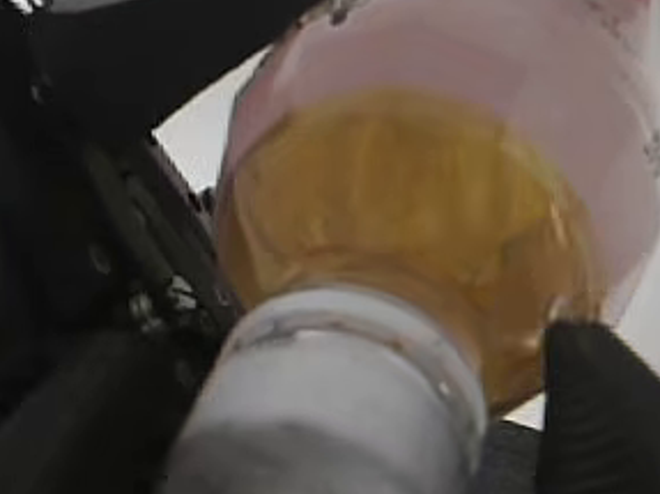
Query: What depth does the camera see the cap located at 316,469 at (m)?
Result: about 0.103m
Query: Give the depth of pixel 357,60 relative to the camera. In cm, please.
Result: about 14.1cm
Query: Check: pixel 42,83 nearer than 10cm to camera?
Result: no
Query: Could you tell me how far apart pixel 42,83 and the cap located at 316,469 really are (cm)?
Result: about 10.3cm
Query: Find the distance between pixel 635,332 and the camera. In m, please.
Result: about 0.337m
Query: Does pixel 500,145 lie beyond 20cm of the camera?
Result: no
